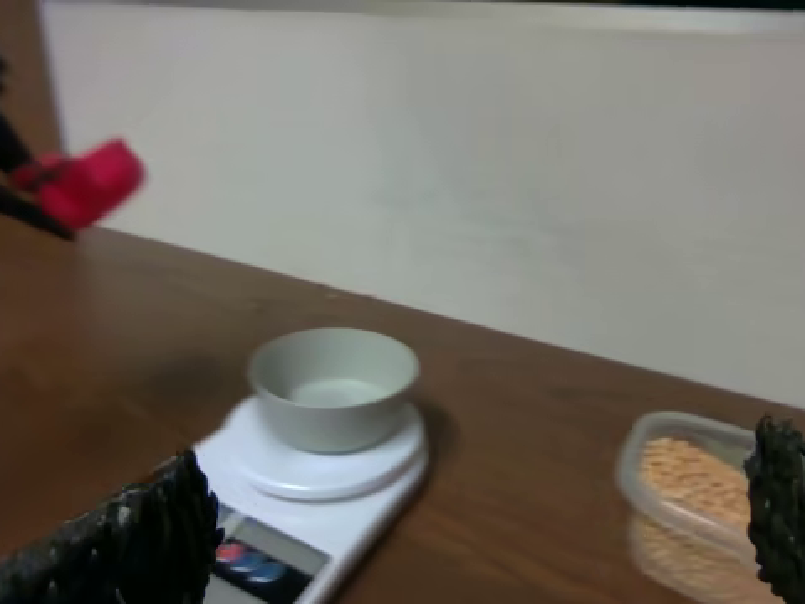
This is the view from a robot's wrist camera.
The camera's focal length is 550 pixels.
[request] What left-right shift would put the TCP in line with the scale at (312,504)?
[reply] left by 10.0 cm
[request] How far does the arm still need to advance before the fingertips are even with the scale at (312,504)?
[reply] 19.0 cm
